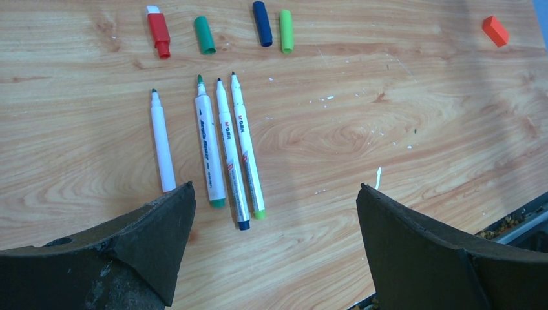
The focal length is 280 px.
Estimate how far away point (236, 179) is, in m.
0.234
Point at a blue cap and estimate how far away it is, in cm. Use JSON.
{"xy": [267, 40], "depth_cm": 26.8}
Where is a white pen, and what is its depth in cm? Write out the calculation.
Position in the image: (246, 145)
Edges: (232, 72), (261, 218)
Size in the image = √((261 - 232)² + (218 - 72)²) = 149 px
True size ≈ 13.2 cm
Distance = focal length × true size / size in the image = 280 × 13.2 / 149 = 24.8 cm
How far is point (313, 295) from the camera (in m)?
0.258
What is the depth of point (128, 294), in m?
0.082
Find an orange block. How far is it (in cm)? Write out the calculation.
Position in the image: (494, 28)
Edges: (485, 19), (506, 43)
Size in the image = √((506 - 485)² + (43 - 19)²) = 32 px
True size ≈ 5.6 cm
Distance = focal length × true size / size in the image = 280 × 5.6 / 32 = 49.0 cm
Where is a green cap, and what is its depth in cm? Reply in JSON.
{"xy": [200, 22], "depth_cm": 24.0}
